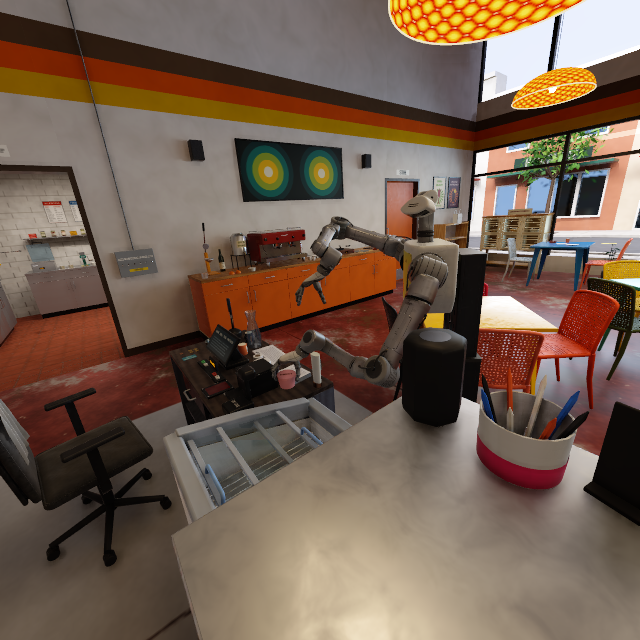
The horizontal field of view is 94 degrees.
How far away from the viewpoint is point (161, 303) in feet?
12.911

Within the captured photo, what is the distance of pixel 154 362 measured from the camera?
3.613 metres

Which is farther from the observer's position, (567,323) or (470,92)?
(470,92)

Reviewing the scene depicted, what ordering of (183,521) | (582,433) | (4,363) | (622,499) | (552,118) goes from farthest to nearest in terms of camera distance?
(552,118) > (4,363) > (582,433) > (183,521) > (622,499)

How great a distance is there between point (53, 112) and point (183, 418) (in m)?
3.287

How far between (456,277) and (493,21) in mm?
3259

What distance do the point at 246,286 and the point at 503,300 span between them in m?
2.917

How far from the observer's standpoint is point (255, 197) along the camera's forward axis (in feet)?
14.320

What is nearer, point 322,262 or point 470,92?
point 322,262

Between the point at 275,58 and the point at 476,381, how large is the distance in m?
4.961

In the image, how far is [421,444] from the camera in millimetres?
566

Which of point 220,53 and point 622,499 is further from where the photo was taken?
point 220,53

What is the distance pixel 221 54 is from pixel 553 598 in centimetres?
517.6

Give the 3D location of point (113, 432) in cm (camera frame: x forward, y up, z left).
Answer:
(134.4, -50.6, 92.9)

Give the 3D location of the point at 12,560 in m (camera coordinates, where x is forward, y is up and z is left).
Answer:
(1.500, -1.208, 1.544)

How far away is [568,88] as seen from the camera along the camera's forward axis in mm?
4690

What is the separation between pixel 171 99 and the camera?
138.52 inches

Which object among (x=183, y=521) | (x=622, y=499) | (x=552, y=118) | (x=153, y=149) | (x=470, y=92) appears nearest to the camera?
(x=622, y=499)

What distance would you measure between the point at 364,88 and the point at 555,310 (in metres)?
4.710

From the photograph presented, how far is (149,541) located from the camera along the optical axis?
154.3 cm

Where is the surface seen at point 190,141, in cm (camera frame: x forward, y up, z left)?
(363.3, 217.0, 157.5)

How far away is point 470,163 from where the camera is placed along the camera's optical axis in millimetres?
7451

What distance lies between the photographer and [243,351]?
1.943m
